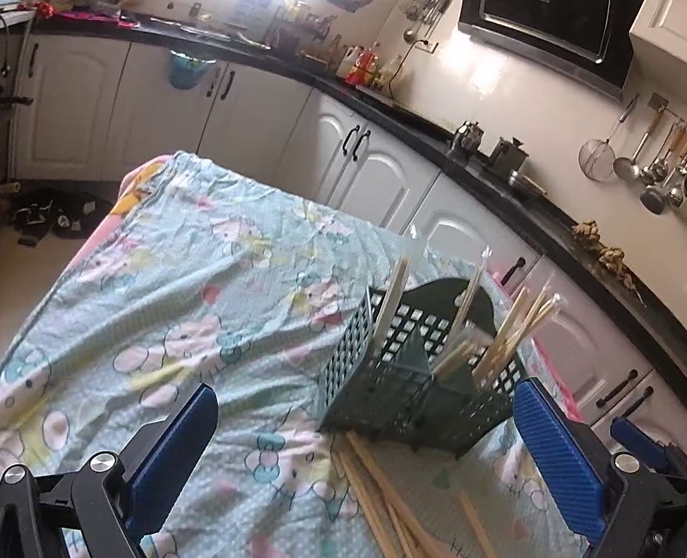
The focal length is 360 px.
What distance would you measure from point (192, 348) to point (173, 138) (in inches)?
50.18

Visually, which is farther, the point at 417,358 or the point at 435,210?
the point at 435,210

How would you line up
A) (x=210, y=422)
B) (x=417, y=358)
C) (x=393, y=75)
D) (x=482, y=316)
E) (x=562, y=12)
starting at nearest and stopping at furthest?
(x=210, y=422)
(x=417, y=358)
(x=482, y=316)
(x=562, y=12)
(x=393, y=75)

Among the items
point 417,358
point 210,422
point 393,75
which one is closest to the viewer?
point 210,422

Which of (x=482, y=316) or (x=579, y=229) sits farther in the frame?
(x=579, y=229)

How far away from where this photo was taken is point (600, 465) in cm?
6.3

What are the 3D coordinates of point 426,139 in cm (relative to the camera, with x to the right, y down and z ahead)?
(25.5, -43.9, 106.1)

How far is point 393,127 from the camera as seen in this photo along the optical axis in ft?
3.576

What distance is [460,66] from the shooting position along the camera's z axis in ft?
4.920

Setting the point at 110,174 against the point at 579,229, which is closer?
the point at 579,229

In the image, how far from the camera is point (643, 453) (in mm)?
179

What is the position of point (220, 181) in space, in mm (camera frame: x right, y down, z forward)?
(-212, -168, 588)

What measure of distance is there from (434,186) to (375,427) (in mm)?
837

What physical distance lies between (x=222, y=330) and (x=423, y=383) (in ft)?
0.676

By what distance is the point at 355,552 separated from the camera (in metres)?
0.225

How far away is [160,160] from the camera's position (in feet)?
1.862

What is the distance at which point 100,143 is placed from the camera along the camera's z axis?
1106mm

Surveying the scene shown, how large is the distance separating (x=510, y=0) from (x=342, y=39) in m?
1.015

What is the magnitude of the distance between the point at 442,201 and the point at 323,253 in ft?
1.846

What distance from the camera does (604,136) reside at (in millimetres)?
1027

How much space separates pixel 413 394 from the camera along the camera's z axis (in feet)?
0.950

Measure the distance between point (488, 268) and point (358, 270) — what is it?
1.559 ft

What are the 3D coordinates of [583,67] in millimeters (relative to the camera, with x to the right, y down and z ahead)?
(891, -816, 976)
